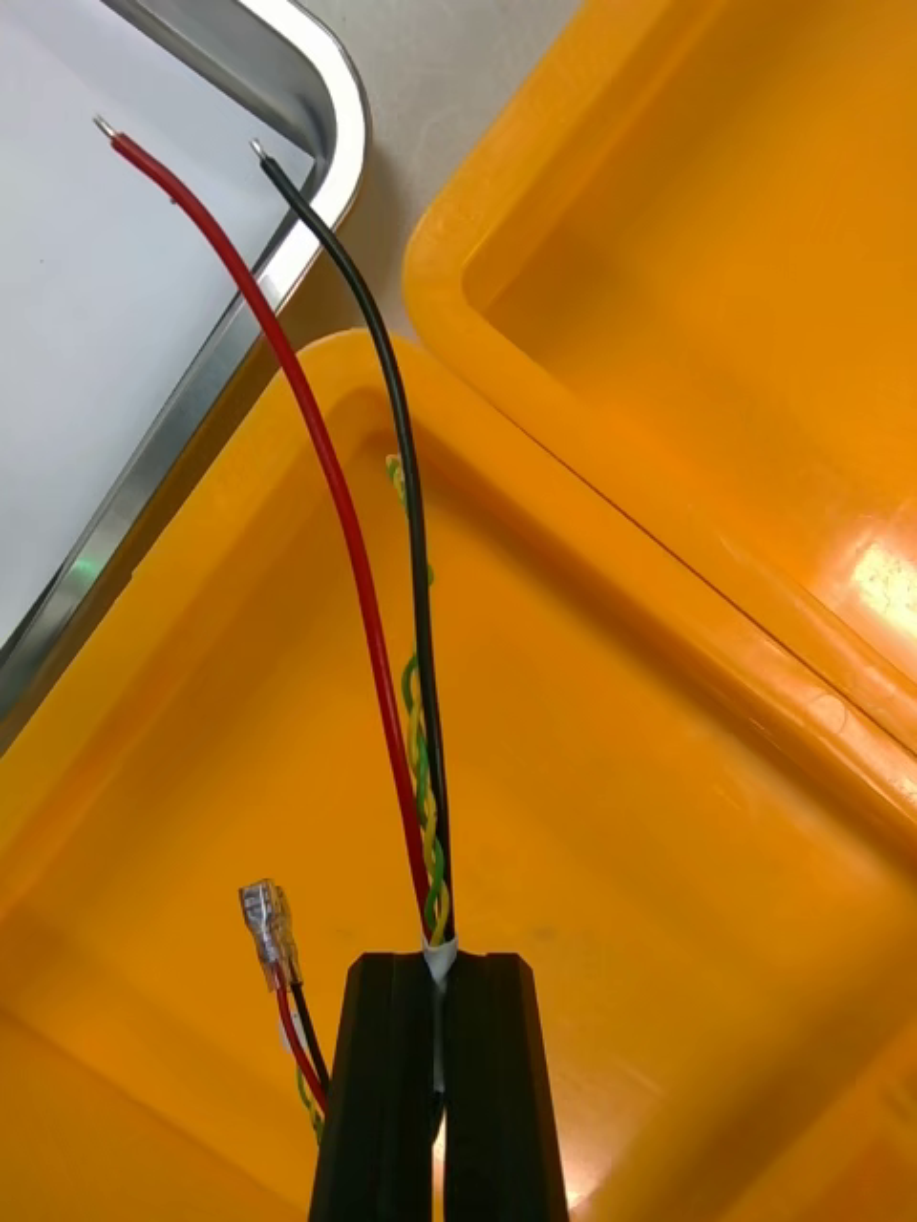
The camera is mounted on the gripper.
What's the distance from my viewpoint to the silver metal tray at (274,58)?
Approximately 22.2 cm.
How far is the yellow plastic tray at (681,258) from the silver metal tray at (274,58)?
Approximately 14.1 cm.
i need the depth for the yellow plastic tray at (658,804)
Approximately 27.8 cm.
